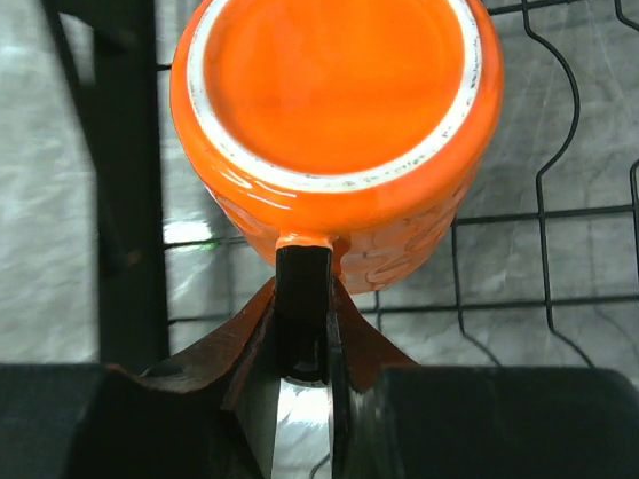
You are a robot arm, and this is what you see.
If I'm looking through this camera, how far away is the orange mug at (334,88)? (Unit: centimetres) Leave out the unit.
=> 10.9
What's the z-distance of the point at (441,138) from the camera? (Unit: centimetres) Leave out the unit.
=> 10.2
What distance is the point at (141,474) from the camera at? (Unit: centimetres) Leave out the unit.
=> 4.1
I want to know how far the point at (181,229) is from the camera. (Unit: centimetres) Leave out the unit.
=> 24.7
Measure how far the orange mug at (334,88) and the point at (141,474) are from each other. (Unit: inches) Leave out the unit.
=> 3.6
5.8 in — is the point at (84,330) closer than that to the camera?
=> nope
